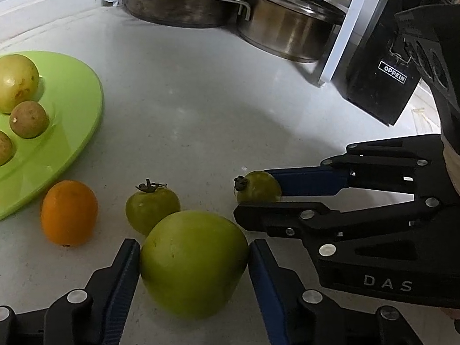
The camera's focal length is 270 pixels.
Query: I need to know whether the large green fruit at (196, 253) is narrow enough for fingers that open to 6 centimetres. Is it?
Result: Yes.
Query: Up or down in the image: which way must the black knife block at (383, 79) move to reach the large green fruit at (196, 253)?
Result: Down.
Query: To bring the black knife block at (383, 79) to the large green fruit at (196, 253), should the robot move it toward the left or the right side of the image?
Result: Left.
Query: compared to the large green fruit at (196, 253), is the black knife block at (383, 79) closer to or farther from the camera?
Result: Farther.
